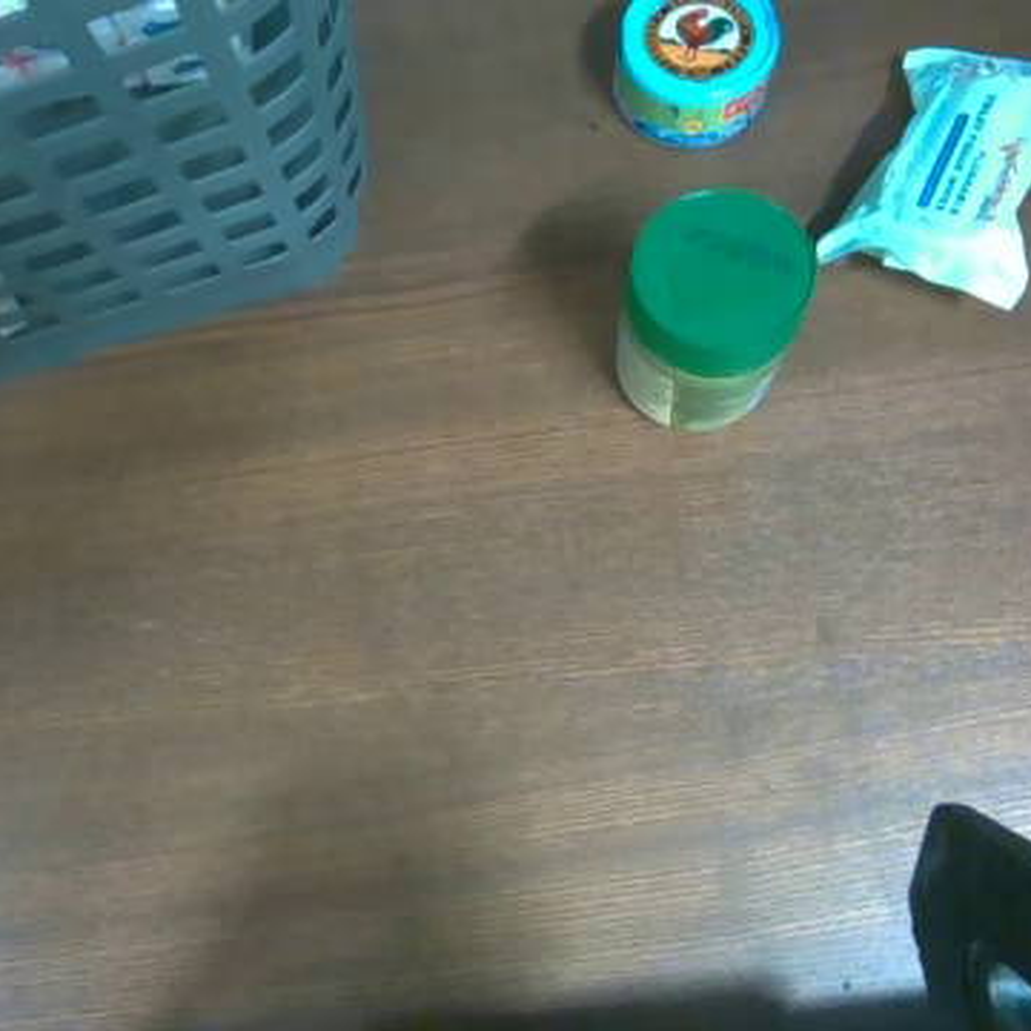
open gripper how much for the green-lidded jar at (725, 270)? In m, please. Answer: 0.061 m
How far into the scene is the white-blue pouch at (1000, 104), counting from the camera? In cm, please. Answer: 39.7 cm
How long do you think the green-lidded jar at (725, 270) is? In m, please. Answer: 0.096 m
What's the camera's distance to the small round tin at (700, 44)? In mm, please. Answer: 426 mm
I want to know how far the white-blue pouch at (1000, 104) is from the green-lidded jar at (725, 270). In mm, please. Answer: 175 mm
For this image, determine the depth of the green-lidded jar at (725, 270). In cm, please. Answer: 33.6 cm
